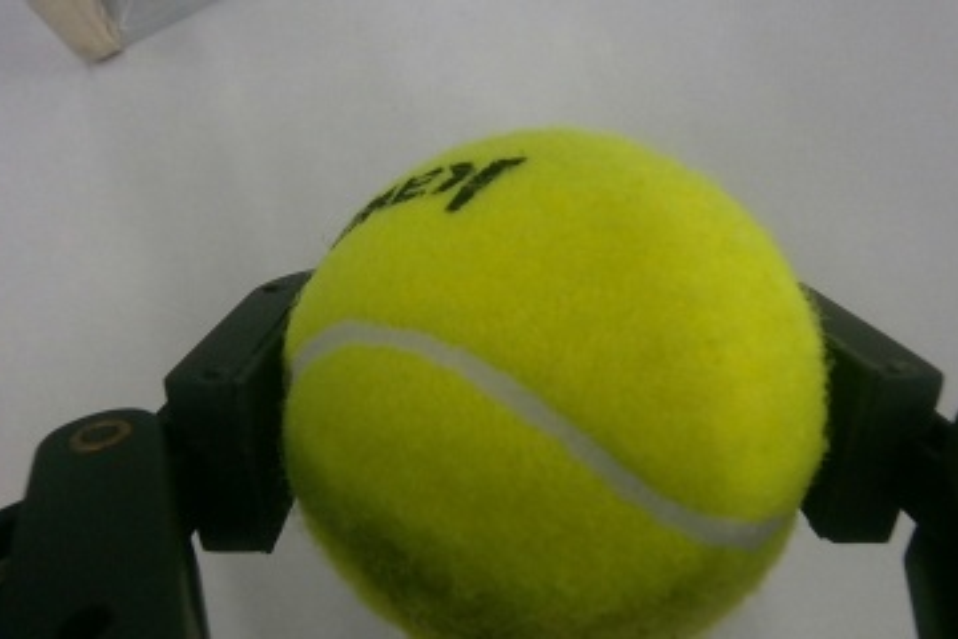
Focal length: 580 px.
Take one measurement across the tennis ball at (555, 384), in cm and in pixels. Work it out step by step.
Real size ≈ 6.3 cm
Edge pixels: (291, 384), (823, 384)
Size in the image = 823 - 291 = 532 px
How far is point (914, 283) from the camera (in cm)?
13.7
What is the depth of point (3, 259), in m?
0.156
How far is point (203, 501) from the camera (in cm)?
7.7
